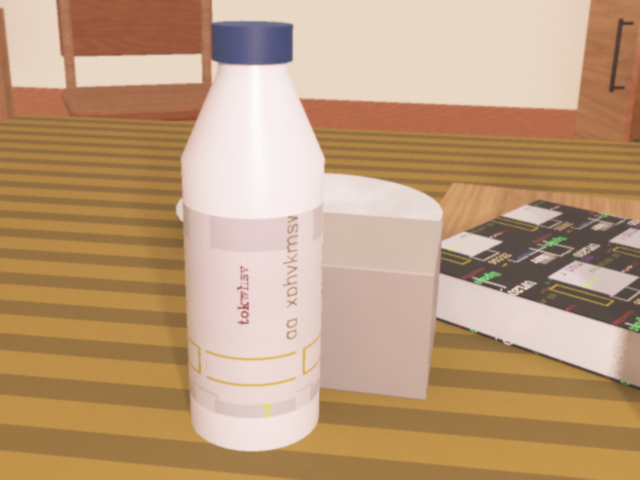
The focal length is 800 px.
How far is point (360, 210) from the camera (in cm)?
61.4
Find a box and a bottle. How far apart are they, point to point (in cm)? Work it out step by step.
Box: pixel (378, 303), depth ≈ 34.8 cm
Bottle: pixel (253, 246), depth ≈ 29.1 cm
Gap in the image plane ≈ 5.6 cm
Depth gap = 34.8 − 29.1 = 5.7 cm
Total distance = √(gap in the image plane² + depth gap²) = √(5.6² + 5.7²) = 8.0 cm
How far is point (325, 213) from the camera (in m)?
0.42
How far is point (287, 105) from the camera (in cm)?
29.0
